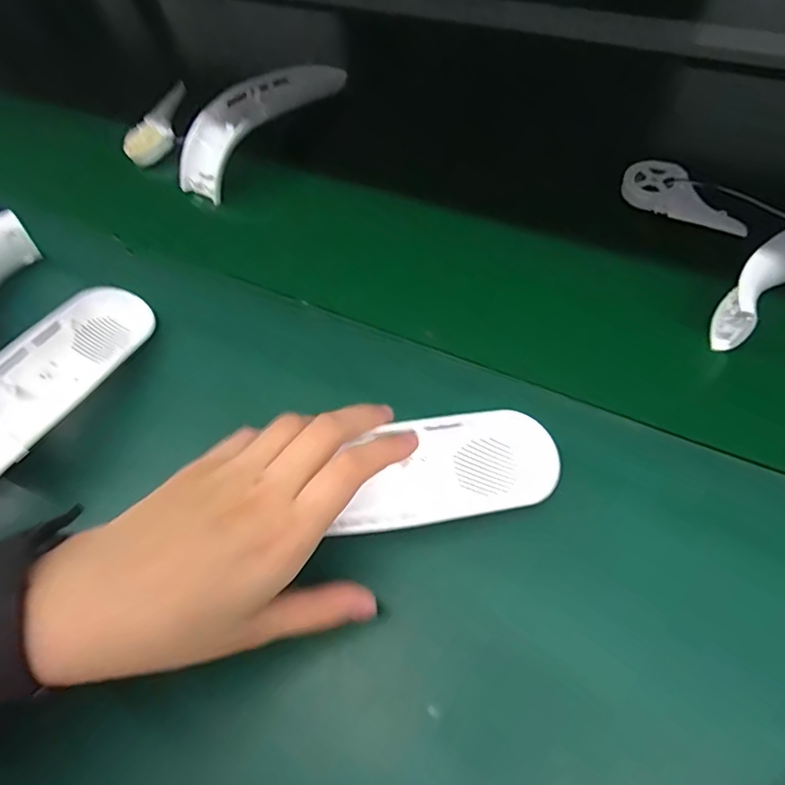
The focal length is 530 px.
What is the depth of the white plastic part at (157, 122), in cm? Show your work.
Endpoints: (124, 152), (186, 90)
Physical size ≈ 8.5 cm
Apparent size = sqrt((186 - 124)^2 + (152 - 90)^2) = 88 px
Depth = focal length * physical size / apparent size = 530 * 8.5 / 88 = 51.2 cm
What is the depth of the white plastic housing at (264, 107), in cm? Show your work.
Endpoints: (183, 192), (319, 65)
Physical size ≈ 17.1 cm
Apparent size = sqrt((319 - 183)^2 + (192 - 65)^2) = 186 px
Depth = focal length * physical size / apparent size = 530 * 17.1 / 186 = 48.7 cm
